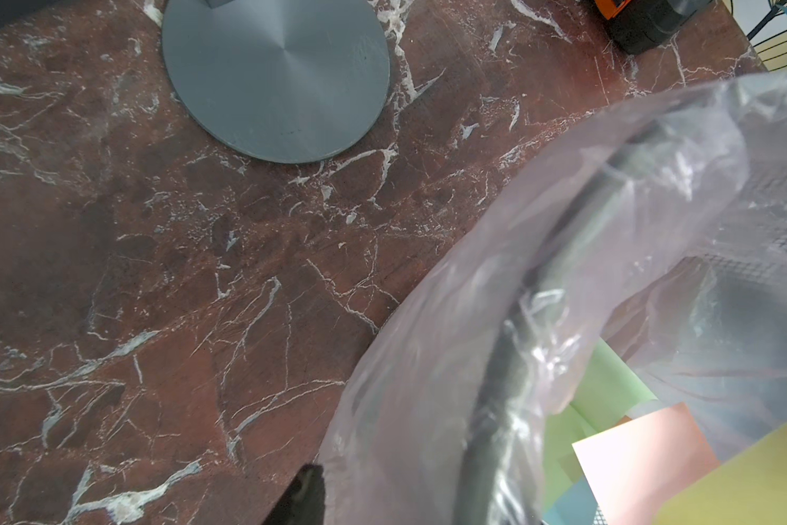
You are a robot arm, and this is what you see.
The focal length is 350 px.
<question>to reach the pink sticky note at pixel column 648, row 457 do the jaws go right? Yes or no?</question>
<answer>yes</answer>
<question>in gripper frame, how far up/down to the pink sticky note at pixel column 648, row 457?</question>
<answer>down by 0.09 m</answer>
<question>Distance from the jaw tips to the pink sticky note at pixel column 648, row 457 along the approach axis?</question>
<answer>around 0.08 m</answer>
